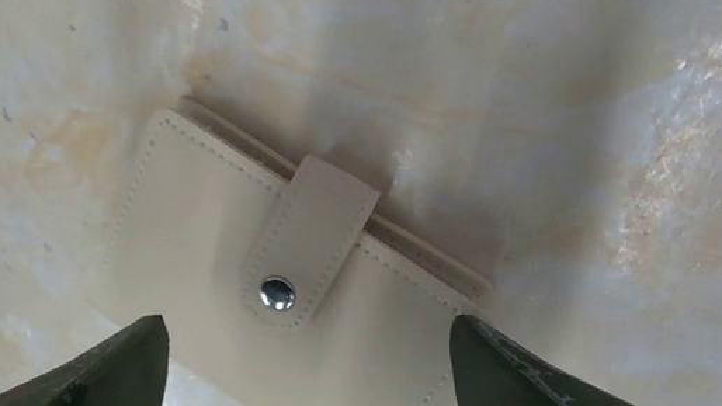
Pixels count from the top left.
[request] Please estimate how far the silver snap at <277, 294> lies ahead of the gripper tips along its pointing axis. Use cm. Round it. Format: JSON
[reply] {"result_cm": 2}
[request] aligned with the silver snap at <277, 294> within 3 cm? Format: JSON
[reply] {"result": true}
